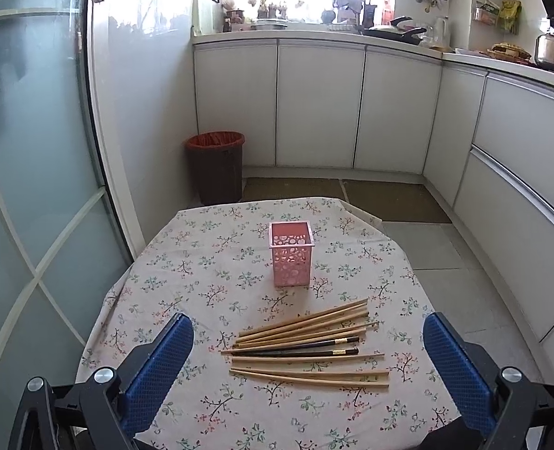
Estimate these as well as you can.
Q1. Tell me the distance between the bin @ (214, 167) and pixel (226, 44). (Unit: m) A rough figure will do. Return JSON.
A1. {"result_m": 0.59}

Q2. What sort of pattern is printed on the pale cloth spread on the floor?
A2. Small floral sprigs

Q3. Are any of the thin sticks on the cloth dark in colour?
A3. Yes, some are black

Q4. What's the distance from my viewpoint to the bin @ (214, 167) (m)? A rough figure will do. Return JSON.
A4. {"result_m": 1.17}

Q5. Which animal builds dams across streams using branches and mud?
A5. The beaver

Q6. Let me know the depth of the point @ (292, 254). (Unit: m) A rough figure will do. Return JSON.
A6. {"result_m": 0.49}

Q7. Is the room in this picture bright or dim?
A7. Bright

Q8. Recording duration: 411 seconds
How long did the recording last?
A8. 411 seconds

